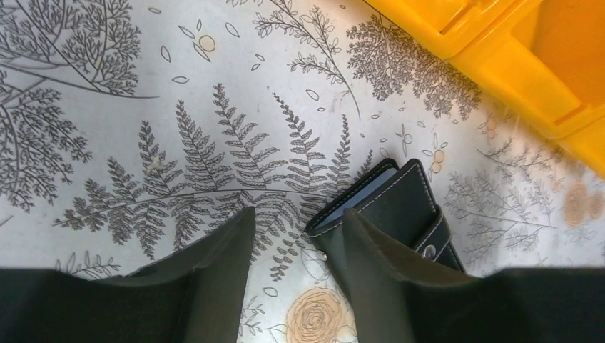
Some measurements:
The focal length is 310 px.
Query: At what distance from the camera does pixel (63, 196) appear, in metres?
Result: ~0.124m
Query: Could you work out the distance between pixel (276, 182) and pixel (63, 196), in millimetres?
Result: ~93mm
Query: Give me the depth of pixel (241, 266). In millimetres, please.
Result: ~115mm
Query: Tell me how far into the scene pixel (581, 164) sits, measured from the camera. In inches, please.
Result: ~11.8in
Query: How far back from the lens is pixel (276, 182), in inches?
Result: ~6.4in
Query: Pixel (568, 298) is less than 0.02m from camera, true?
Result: no
